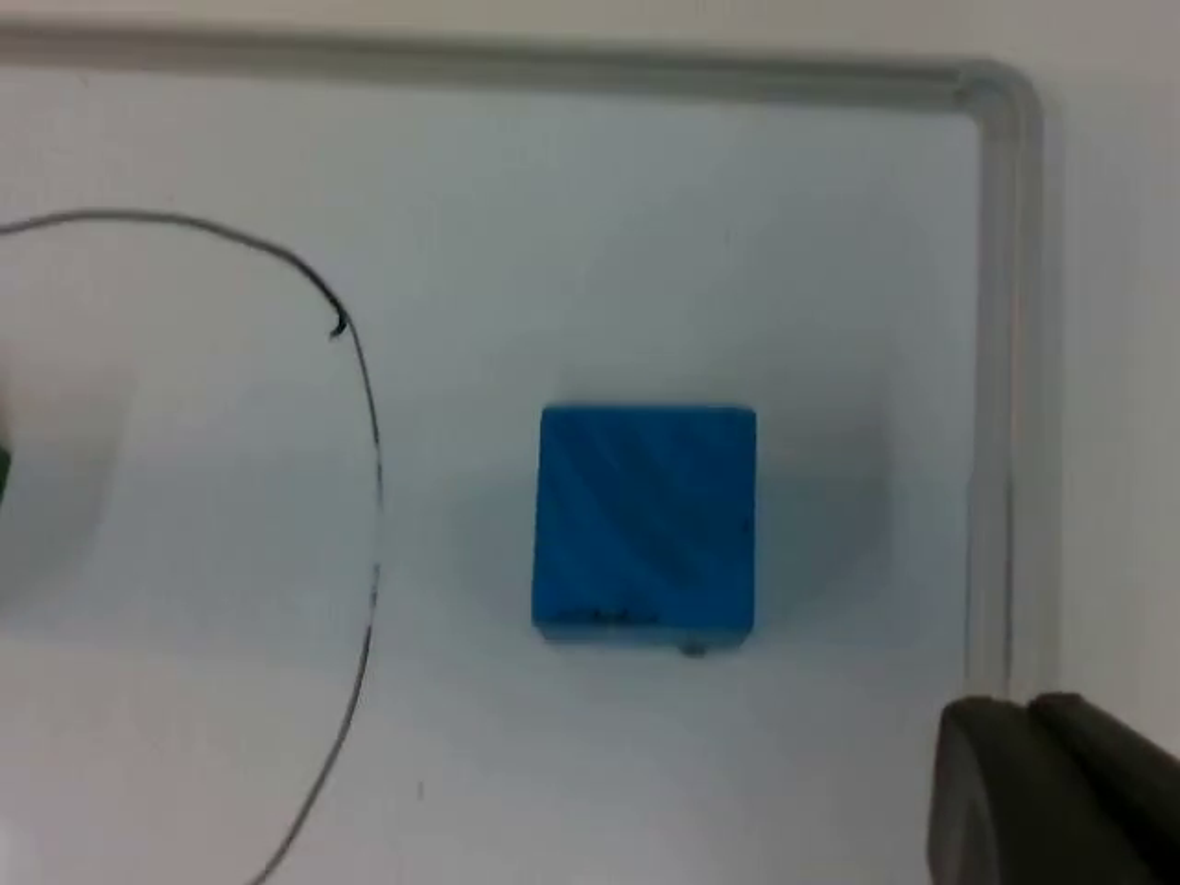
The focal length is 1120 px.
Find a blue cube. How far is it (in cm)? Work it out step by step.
Pixel: (646, 487)
Opposite edges: (642, 639), (646, 405)
Apparent span = √((646 − 642)² + (639 − 405)²) = 234 px
True span ≈ 5.1 cm
Distance from the camera = focal length × true span ÷ apparent span = 1120 × 5.1 ÷ 234 = 24.4 cm
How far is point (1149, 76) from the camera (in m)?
0.31
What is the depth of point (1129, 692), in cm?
27.5
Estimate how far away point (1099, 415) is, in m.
0.29
